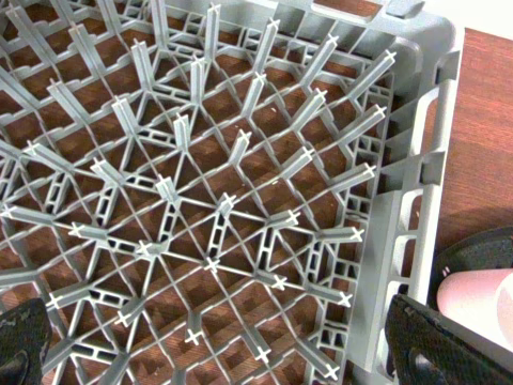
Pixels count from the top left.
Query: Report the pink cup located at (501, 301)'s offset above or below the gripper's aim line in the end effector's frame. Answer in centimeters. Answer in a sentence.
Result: For the arm to point straight at the pink cup located at (501, 301), its up/down shift in the gripper's frame is 13.0 centimeters down.
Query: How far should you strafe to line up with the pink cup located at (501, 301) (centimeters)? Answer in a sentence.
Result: Centering the tool tip on the pink cup located at (501, 301) calls for a sideways translation of 23.0 centimeters right.
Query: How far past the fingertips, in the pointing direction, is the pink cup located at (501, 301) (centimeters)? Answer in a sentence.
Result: Projected onto the approach axis, the distance from the fingertips to the pink cup located at (501, 301) comes to 14.3 centimeters.
